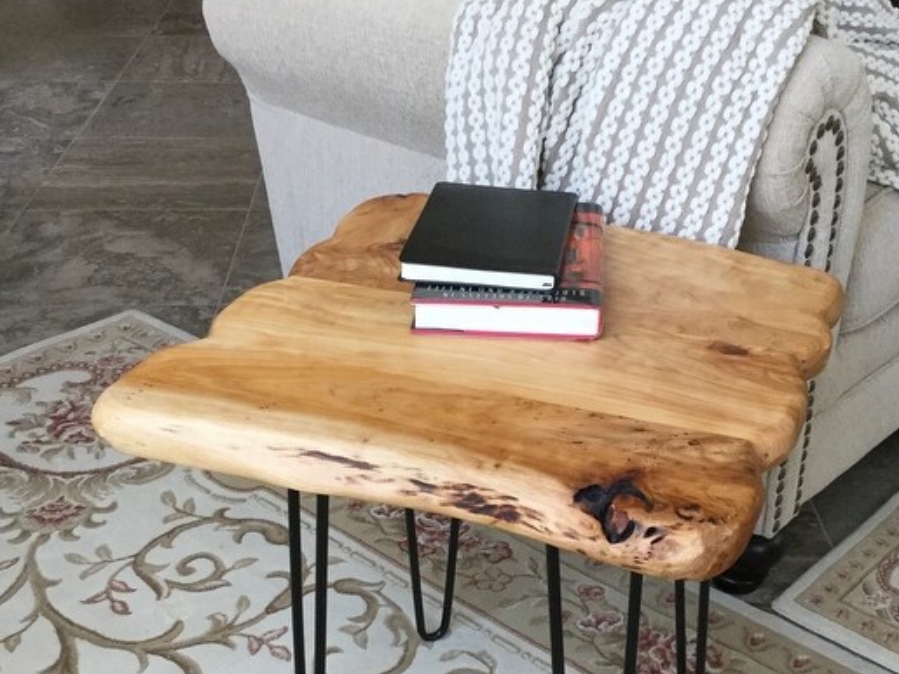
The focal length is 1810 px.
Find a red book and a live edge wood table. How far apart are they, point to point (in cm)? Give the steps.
Red book: at (528, 304), depth ≈ 143.6 cm
Live edge wood table: at (501, 432), depth ≈ 131.5 cm
Offset in the image plane ≈ 10.8 cm
Depth offset = 143.6 - 131.5 = 12.1 cm
Straight-line distance = √(offset in the image plane² + depth offset²) = √(10.8² + 12.1²) = 16.2 cm
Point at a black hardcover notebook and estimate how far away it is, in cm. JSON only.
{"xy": [489, 236], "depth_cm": 149.2}
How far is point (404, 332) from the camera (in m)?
1.455
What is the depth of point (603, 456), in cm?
129.0
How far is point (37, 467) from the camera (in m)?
2.190
